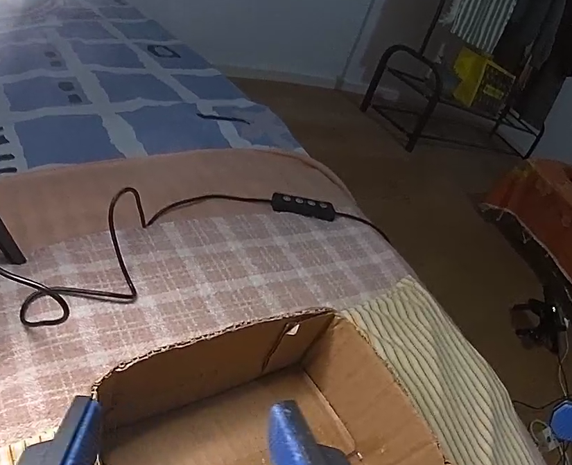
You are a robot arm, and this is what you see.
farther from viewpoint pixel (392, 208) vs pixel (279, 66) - pixel (279, 66)
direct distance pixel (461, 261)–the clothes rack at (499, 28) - 50.9 inches
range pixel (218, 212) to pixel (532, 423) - 36.7 inches
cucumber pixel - not in view
